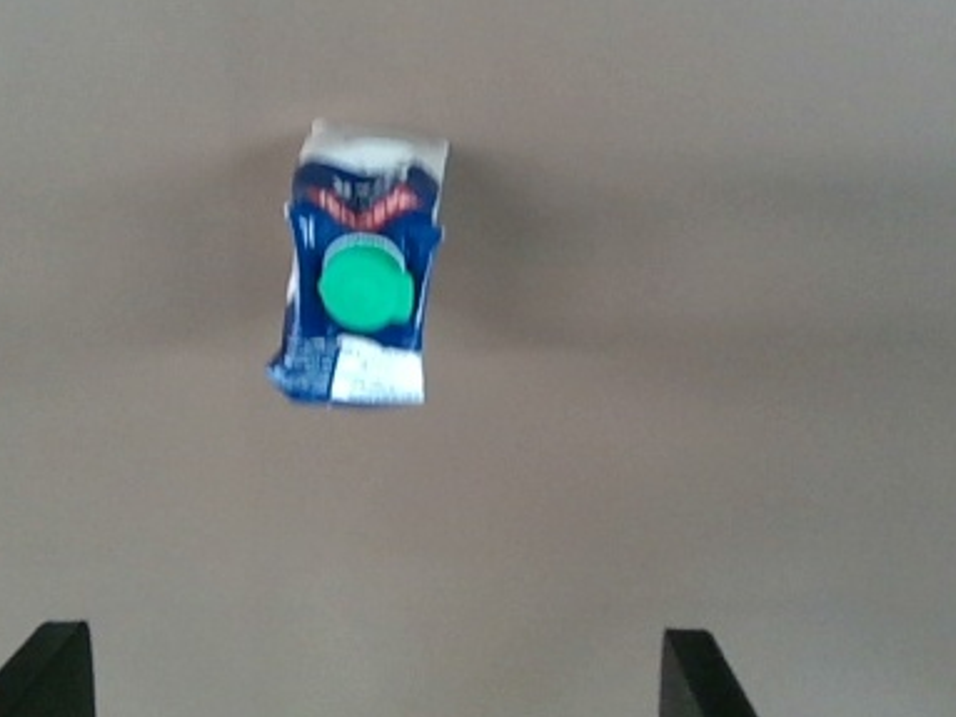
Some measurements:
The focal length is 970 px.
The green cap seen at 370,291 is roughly 4 cm across.
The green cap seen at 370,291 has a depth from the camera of 36 cm.
